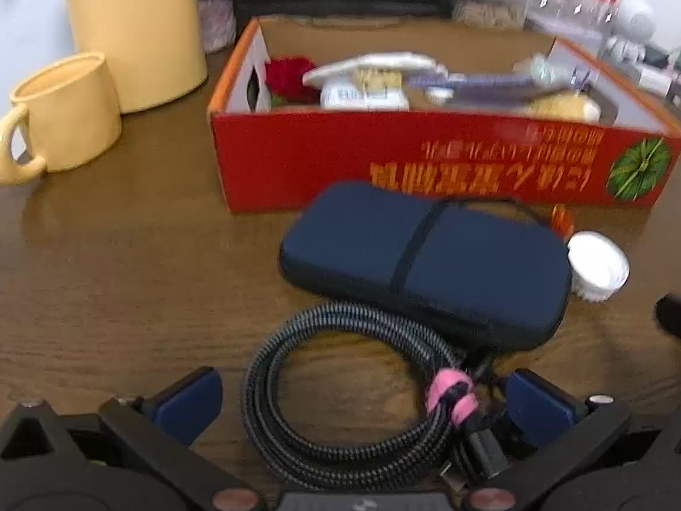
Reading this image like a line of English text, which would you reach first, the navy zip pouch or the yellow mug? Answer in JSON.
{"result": "the yellow mug"}
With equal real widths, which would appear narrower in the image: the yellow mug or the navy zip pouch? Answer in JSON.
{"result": "the yellow mug"}
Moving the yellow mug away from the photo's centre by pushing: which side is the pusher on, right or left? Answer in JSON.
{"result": "right"}
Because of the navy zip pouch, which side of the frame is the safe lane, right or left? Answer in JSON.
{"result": "left"}
